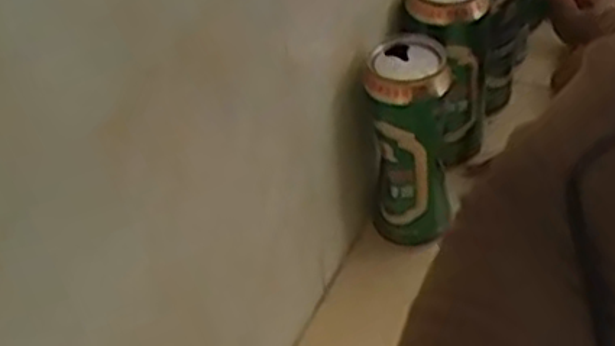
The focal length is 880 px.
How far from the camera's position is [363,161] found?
2.205 ft

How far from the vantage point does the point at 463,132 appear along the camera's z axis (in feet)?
2.346

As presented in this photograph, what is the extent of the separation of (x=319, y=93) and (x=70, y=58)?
0.233 metres

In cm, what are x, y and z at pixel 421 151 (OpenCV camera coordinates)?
(8.0, -1.5, 61.1)

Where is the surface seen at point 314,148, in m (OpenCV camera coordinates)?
(0.005, -0.016, 0.589)

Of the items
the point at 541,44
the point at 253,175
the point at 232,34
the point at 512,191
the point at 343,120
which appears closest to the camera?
the point at 512,191

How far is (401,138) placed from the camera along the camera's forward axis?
60.7 cm

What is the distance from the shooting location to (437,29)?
2.138 feet

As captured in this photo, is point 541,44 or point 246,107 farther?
point 541,44

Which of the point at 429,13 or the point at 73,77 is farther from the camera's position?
the point at 429,13

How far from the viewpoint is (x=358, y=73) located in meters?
0.626

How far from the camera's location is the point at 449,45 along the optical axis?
25.95 inches

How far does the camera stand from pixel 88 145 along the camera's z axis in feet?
1.249

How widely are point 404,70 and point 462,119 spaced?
0.424ft

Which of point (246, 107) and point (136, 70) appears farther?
point (246, 107)

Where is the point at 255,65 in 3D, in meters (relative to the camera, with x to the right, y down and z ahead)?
(-0.028, -0.058, 0.479)

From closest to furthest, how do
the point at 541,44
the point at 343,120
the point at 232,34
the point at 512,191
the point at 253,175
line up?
the point at 512,191, the point at 232,34, the point at 253,175, the point at 343,120, the point at 541,44

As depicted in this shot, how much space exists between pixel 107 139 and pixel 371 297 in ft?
1.076

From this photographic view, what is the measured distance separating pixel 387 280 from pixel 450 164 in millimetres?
126

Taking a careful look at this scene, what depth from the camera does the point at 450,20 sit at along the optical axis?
64.6 centimetres

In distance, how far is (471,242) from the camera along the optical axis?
13.11 inches

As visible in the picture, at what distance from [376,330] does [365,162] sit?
0.421ft

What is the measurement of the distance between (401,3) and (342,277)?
213 millimetres
